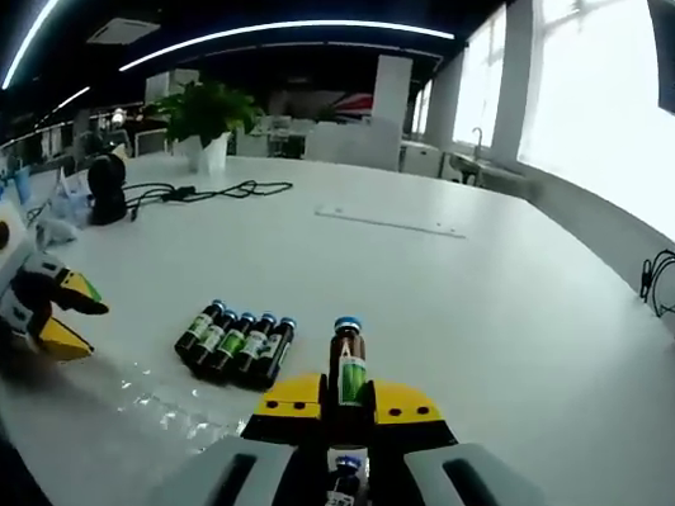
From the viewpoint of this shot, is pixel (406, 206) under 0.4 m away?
no

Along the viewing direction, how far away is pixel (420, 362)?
approximately 21 cm

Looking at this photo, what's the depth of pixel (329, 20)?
approximately 304 cm

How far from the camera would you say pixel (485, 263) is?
approximately 39 cm

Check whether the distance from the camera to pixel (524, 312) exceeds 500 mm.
no

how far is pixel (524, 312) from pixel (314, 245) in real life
approximately 31 cm

